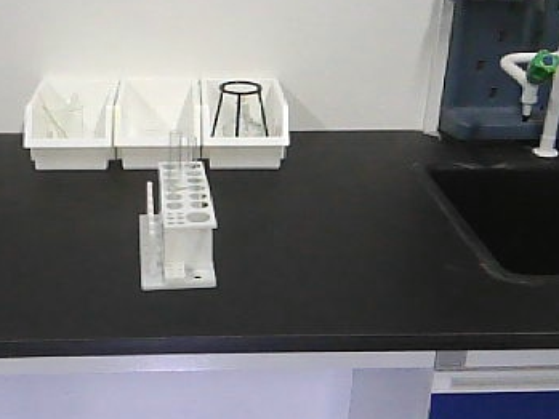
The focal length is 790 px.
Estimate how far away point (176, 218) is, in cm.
103.9
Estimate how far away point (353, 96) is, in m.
1.583
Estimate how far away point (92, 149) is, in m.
1.394
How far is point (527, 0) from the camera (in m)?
1.463
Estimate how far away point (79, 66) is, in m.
1.550
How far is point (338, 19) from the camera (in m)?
1.527
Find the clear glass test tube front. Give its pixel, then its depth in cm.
(175, 162), 117.2 cm
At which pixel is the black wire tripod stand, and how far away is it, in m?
(223, 90), 1.548 m
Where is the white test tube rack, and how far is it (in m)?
(175, 248), 1.069 m
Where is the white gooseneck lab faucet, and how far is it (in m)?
(537, 66), 1.235 m
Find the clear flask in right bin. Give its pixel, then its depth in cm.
(250, 122), 152.7 cm
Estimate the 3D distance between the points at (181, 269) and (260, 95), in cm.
60.5
